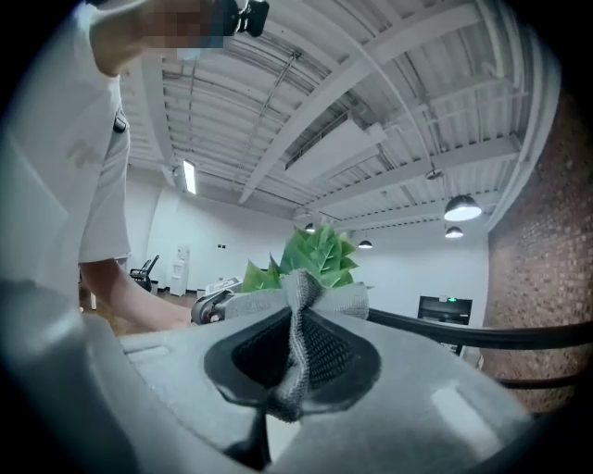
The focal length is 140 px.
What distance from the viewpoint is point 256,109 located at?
1376 millimetres

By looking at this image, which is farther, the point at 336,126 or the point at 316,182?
the point at 316,182

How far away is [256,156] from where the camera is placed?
232.3cm

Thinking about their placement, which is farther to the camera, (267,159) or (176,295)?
(176,295)

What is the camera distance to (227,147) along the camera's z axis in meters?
2.061

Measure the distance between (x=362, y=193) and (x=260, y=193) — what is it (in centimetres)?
257.8

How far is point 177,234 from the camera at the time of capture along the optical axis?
295.7 cm

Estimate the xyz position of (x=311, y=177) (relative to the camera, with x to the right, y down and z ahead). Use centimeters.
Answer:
(22.6, -104.1, 228.4)

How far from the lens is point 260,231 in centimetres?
418.0

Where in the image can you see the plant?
[315,256]

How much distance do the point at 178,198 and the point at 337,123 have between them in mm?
3906

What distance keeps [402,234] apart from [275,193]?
4768mm

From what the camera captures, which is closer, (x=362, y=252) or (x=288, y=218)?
(x=288, y=218)

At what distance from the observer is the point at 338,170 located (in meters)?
2.026

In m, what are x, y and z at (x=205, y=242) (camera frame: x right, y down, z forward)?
(-2.502, 0.113, 3.352)

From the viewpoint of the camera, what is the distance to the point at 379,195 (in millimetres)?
3136

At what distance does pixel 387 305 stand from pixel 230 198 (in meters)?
6.649

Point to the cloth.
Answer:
(303,342)

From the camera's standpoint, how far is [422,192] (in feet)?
8.326
